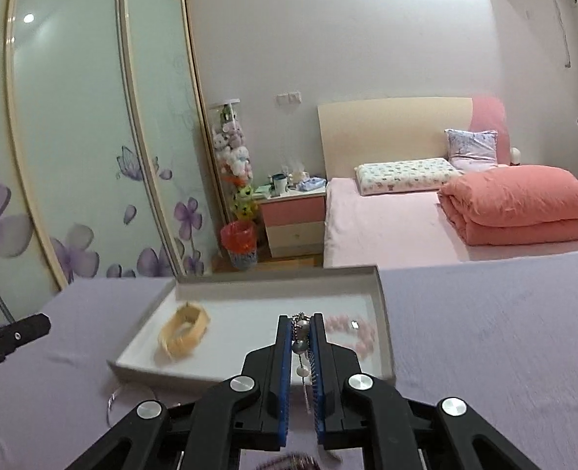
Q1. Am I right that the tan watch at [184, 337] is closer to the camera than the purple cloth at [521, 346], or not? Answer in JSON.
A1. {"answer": false}

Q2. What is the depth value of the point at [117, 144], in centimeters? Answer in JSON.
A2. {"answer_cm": 129.4}

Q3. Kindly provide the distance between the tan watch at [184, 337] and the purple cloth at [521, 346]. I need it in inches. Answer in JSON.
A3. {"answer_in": 15.7}

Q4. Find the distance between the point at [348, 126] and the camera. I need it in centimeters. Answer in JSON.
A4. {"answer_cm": 203.1}

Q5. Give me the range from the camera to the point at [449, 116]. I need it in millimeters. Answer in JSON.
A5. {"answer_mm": 1861}

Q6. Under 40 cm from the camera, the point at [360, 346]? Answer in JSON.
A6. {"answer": true}

